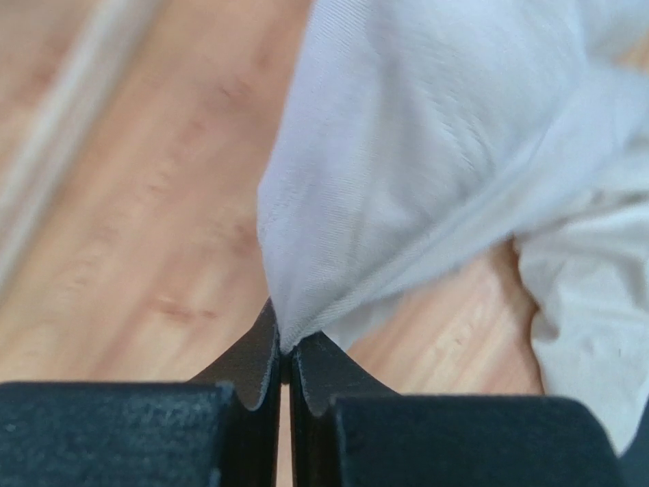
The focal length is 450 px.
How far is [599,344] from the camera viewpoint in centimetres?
32.3

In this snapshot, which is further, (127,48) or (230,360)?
(127,48)

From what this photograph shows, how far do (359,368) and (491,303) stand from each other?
296mm

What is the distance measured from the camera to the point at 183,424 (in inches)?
1.24

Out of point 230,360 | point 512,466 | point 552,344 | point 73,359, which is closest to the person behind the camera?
point 512,466

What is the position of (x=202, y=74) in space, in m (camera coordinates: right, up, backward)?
(-0.117, 0.162, -0.417)

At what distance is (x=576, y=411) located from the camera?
35mm

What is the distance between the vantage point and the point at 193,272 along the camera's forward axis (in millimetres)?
383

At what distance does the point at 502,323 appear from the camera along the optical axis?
352mm

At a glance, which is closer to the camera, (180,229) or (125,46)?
(180,229)

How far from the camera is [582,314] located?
1.073 ft

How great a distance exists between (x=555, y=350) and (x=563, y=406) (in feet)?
1.095

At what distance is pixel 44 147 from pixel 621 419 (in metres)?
0.503

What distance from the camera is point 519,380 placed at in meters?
0.344

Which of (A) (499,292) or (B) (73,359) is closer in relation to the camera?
(A) (499,292)

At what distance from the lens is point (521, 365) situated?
0.346 m

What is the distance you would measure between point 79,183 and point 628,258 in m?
0.461

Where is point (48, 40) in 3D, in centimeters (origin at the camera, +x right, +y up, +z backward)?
(-29.1, 21.3, -44.4)

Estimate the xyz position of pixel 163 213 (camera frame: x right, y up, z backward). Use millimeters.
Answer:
(-148, 28, -396)

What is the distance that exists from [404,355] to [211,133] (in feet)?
0.848

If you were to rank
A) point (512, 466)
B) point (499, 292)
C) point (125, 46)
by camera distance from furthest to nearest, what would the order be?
point (125, 46) > point (499, 292) > point (512, 466)

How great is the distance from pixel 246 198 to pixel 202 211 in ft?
0.137

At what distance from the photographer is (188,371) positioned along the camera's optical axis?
0.368 meters
